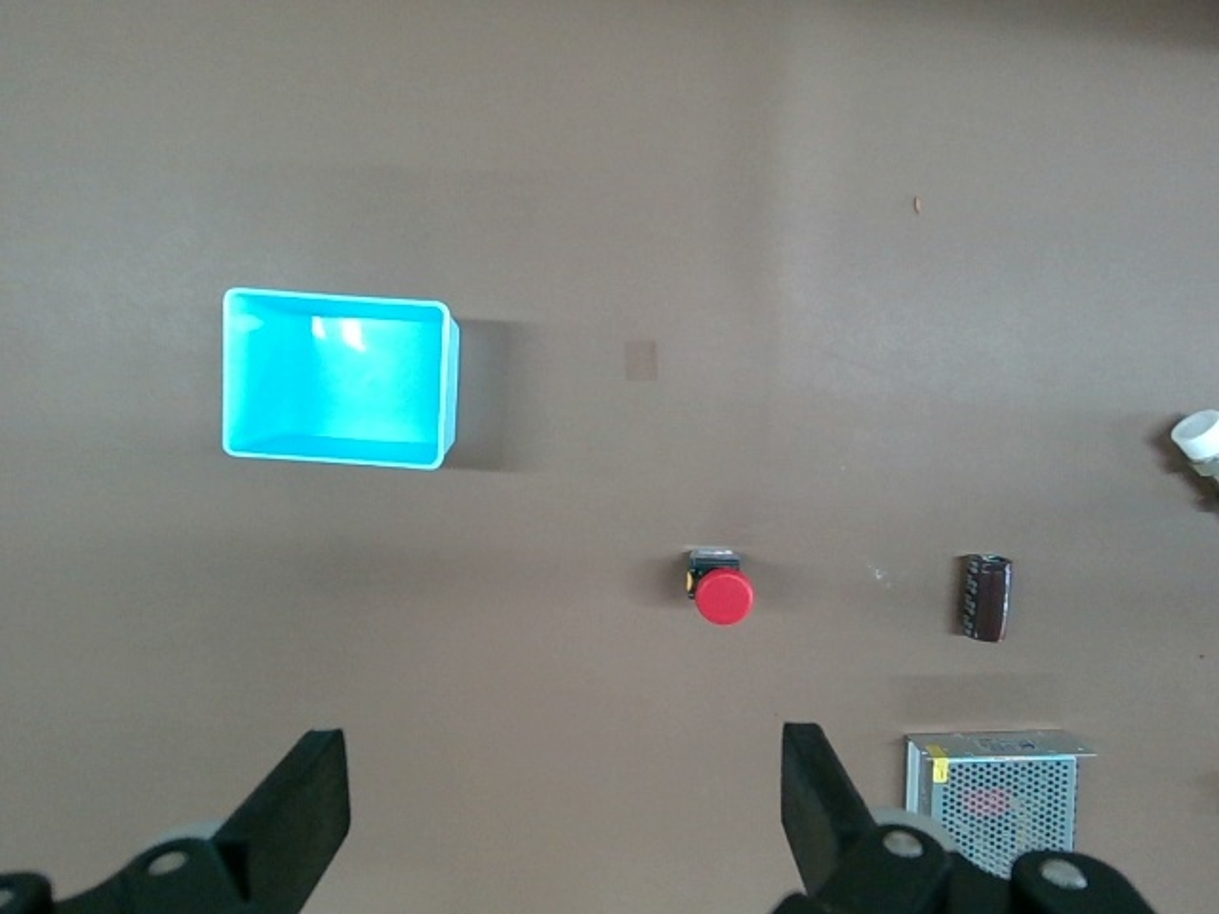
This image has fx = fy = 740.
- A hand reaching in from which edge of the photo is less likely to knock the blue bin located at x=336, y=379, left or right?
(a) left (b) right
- (b)
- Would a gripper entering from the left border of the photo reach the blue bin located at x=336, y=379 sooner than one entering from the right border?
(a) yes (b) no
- (a)
